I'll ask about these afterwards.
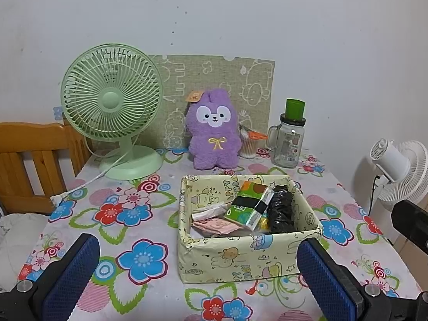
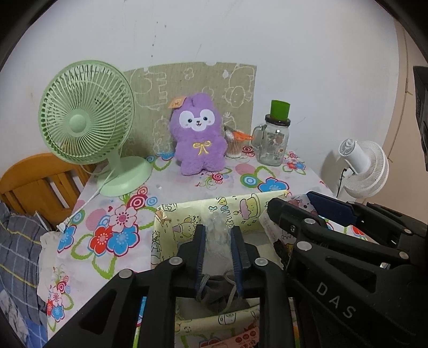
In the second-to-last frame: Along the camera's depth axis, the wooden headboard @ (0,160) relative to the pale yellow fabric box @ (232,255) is farther.
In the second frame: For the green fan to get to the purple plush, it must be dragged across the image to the right.
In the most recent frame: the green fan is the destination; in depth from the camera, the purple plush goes closer
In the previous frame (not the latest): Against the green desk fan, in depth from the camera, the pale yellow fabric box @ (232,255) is closer.
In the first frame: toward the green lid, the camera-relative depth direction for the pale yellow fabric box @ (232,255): farther
